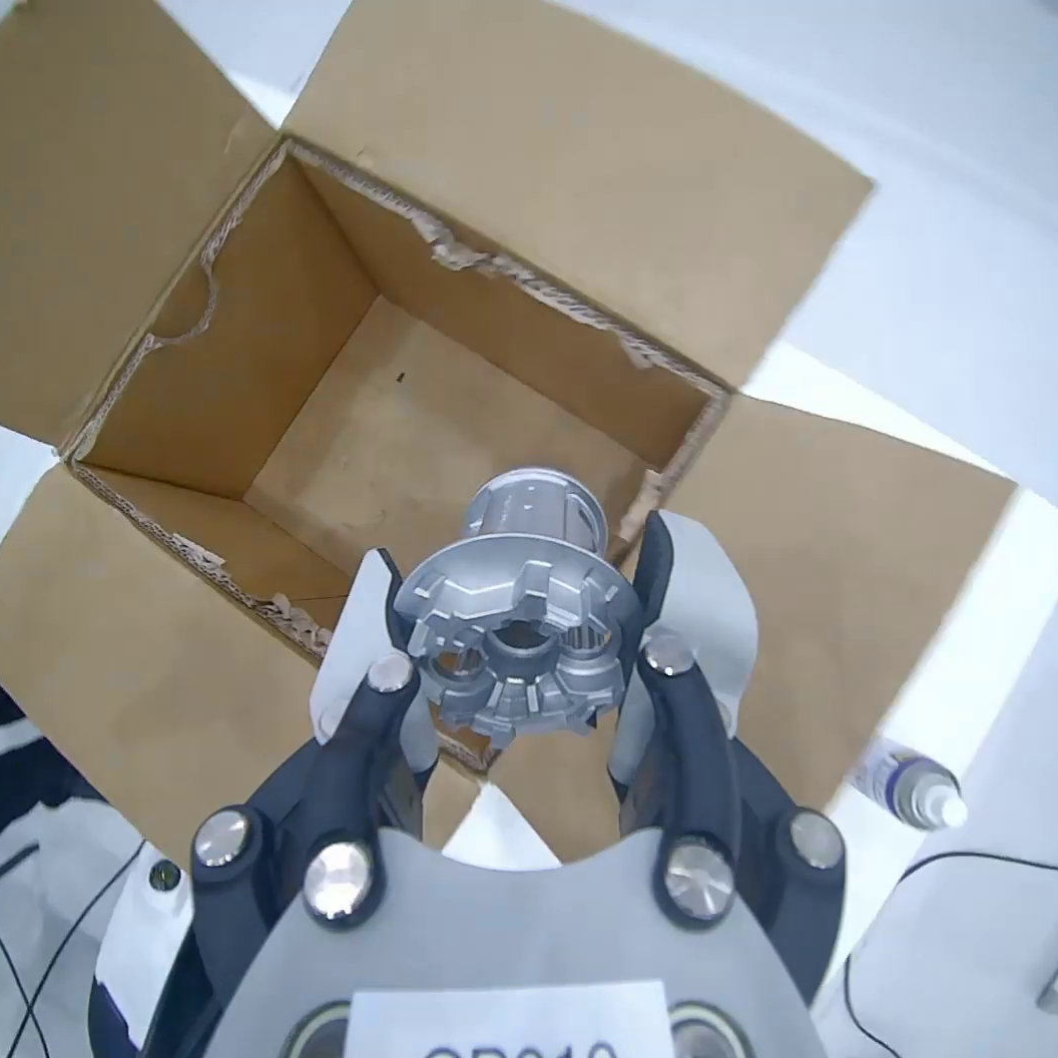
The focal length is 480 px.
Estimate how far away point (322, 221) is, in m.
0.325
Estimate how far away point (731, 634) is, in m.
0.090
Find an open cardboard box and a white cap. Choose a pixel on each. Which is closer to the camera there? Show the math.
Open cardboard box: at (213, 330), depth ≈ 31.4 cm
White cap: at (943, 808), depth ≈ 27.5 cm
Depths: 27.5 < 31.4
Answer: white cap
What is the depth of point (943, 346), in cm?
95.4
